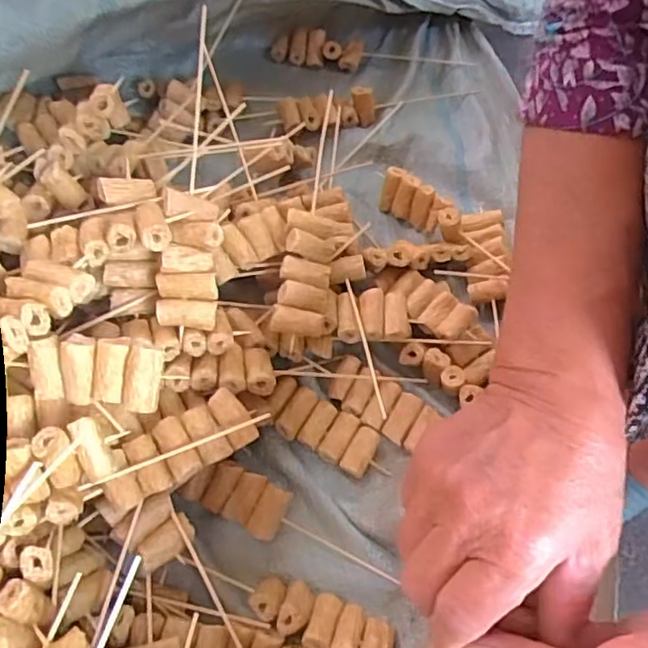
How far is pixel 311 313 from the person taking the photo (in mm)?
448

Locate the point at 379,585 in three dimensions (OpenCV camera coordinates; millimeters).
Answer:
(39, 184, 423)

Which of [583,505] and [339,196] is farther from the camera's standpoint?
[339,196]

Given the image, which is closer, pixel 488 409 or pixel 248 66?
pixel 488 409

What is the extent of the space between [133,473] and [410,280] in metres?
0.271

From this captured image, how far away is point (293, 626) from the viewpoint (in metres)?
0.385

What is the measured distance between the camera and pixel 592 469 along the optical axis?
25.0cm

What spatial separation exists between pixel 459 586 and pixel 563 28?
256 millimetres

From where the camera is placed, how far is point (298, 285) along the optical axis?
0.452 meters

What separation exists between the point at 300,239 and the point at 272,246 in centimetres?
2.8

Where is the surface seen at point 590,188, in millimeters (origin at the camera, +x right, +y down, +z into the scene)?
(122, -62, 275)

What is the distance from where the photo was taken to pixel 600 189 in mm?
273

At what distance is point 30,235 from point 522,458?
1.128ft

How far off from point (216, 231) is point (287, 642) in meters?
0.273

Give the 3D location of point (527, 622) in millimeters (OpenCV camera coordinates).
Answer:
(90, 131, 264)

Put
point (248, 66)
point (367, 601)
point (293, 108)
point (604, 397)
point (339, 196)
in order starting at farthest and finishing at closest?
point (248, 66), point (293, 108), point (339, 196), point (367, 601), point (604, 397)

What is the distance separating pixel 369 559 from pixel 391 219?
313mm

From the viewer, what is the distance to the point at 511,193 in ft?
1.938

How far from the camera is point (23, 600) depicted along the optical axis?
0.314 m

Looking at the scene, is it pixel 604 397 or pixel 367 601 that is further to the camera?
pixel 367 601

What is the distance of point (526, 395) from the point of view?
0.269 metres

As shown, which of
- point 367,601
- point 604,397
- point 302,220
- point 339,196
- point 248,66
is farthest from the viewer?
point 248,66

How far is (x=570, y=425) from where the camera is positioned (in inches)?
10.08
